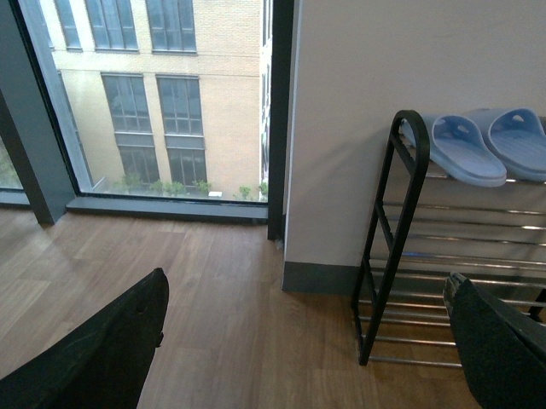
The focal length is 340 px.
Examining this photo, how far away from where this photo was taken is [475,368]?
0.276 ft

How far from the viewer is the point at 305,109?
635mm

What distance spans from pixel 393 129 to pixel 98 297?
2.758 feet

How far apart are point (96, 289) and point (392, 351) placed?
0.783 m

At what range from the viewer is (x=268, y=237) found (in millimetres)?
1137

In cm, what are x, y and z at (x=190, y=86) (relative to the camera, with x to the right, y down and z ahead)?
(-25.8, -38.8, 107.3)

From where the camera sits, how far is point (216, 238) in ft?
3.700

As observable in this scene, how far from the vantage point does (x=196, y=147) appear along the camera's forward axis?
119.9 cm

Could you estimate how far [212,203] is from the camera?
1.280m

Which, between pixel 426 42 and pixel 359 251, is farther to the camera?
pixel 359 251

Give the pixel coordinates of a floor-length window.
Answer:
(154,95)

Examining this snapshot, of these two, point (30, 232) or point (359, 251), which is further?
point (30, 232)

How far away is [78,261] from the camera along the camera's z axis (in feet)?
3.372

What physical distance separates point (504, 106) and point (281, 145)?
0.516 m

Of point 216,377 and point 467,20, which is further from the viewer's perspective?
point 216,377

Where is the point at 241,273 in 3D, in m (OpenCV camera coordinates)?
(-0.089, 0.189, 0.988)

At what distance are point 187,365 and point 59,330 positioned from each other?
1.142ft

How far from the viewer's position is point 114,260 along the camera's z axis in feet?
3.388
